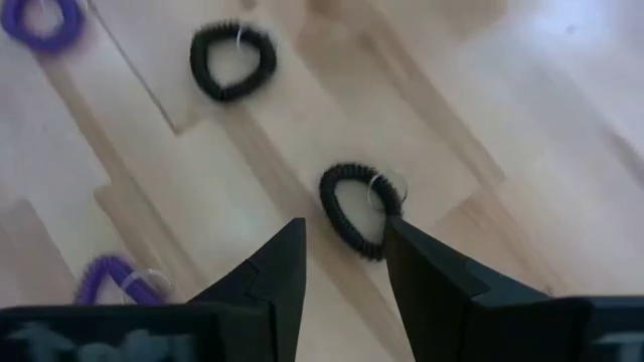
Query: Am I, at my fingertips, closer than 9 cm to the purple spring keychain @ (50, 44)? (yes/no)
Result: no
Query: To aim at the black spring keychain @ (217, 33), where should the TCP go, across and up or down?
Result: You'd go 7.3 cm left and 7.0 cm up.
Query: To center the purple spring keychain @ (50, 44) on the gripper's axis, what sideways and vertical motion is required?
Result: Shift 17.5 cm left and 6.5 cm up.
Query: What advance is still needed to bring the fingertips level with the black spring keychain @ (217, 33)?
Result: 12.0 cm more.
